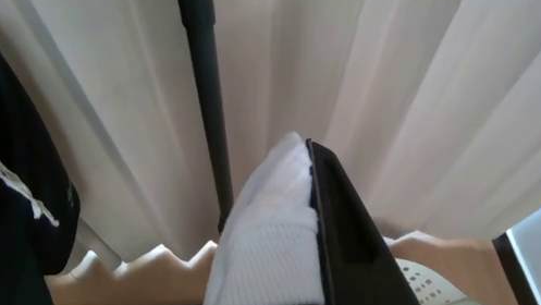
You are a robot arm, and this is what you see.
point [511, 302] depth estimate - 41.5 inches
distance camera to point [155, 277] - 44.7 inches
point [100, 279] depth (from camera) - 44.3 inches
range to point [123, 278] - 44.6 inches
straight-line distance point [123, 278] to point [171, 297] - 7.1 inches
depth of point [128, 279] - 44.5 inches
